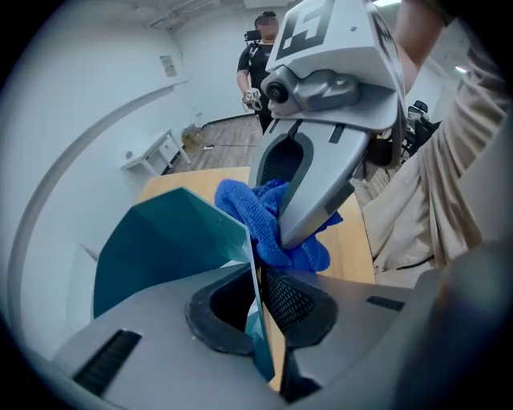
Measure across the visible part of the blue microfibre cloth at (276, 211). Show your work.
Real span ≈ 6.6 cm
Endpoints: (263, 260), (285, 183)
Apparent span = sqrt((285 - 263)^2 + (260 - 183)^2) = 80 px
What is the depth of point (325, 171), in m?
0.068
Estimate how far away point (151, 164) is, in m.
1.750
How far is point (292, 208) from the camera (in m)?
0.084
